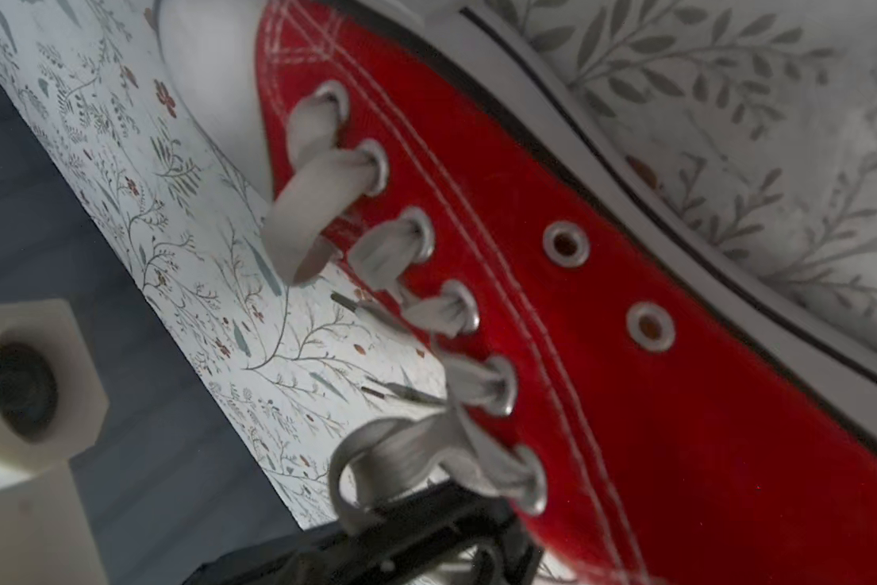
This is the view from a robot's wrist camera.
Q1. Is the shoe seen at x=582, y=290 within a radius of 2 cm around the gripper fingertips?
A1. no

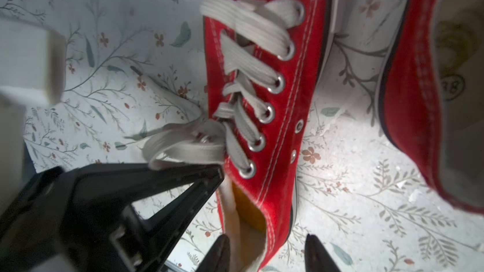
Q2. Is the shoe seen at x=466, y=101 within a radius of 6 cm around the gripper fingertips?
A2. no

